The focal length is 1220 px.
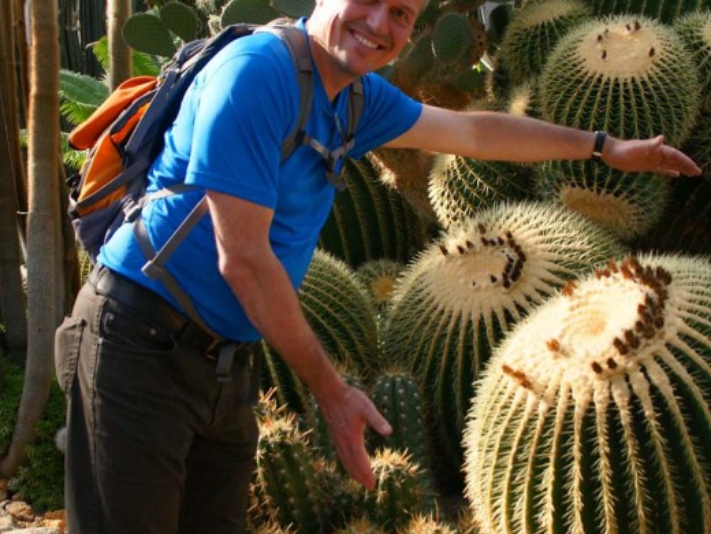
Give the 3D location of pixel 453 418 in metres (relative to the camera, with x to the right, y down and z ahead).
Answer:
(0.28, 0.44, 3.52)

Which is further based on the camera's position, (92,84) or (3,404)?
(92,84)

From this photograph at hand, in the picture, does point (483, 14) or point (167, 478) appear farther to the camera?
point (483, 14)

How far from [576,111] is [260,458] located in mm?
1483

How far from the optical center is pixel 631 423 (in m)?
2.53

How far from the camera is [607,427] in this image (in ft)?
8.31

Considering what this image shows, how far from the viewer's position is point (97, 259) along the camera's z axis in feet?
8.35

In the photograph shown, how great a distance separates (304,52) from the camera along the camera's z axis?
239 centimetres

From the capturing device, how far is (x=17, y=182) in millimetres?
4244

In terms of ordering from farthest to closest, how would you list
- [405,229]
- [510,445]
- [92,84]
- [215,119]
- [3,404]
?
[92,84]
[405,229]
[3,404]
[510,445]
[215,119]

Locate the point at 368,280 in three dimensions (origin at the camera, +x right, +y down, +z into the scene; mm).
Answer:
(47, 48, 4461)

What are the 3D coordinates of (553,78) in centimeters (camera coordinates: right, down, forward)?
(63, -60, 391)

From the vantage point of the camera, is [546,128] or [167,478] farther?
[546,128]

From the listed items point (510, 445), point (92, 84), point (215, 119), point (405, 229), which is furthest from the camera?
point (92, 84)

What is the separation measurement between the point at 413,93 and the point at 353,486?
1.93m

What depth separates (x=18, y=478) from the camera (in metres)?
3.99

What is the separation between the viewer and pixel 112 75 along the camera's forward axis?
4.22 metres

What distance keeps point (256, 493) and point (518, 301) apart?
2.93 feet

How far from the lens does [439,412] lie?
3.53m

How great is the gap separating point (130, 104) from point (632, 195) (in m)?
1.84

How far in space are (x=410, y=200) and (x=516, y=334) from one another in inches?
73.3

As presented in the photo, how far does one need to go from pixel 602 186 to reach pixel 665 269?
3.62ft

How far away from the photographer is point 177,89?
2491 mm
